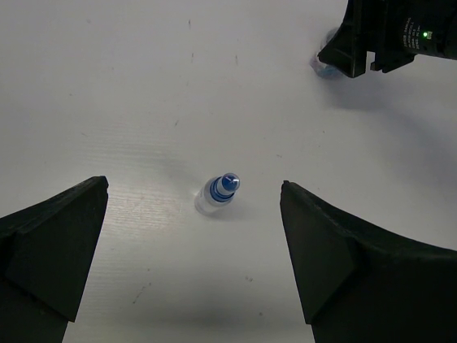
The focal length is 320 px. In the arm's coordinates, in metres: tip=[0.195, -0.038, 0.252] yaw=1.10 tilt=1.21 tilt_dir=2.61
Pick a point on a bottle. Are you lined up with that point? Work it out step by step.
Bottle: at (219, 193)
Spot straight below the gripper: (167, 228)
Error right in the picture ≈ 0.041 m
Error up in the picture ≈ 0.024 m
Picture right, in the arm's axes = (cos(yaw), sin(yaw)) = (cos(1.10), sin(1.10)) = (0.454, 0.891)
Picture up, in the arm's axes = (-sin(yaw), cos(yaw)) = (-0.891, 0.454)
Move = error right × picture right + error up × picture up = 0.041 × (0.454, 0.891) + 0.024 × (-0.891, 0.454) = (-0.003, 0.047) m
Target = tip + move = (0.195, -0.038) + (-0.003, 0.047) = (0.192, 0.009) m
Distance to move = √((-0.003)² + 0.047²) = 0.047 m
Lined up (within 0.02 m)? 0.047 ≥ 0.02, so no
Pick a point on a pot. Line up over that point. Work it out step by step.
Pot: at (324, 69)
Spot straight below the gripper: (167, 228)
Error right in the picture ≈ 0.216 m
Error up in the picture ≈ 0.228 m
Picture right, in the arm's axes = (cos(yaw), sin(yaw)) = (cos(1.10), sin(1.10)) = (0.454, 0.891)
Picture up, in the arm's axes = (-sin(yaw), cos(yaw)) = (-0.891, 0.454)
Move = error right × picture right + error up × picture up = 0.216 × (0.454, 0.891) + 0.228 × (-0.891, 0.454) = (-0.105, 0.296) m
Target = tip + move = (0.195, -0.038) + (-0.105, 0.296) = (0.090, 0.258) m
Distance to move = √((-0.105)² + 0.296²) = 0.314 m
Lined up to begin with (within 0.02 m)? 0.314 ≥ 0.02, so no
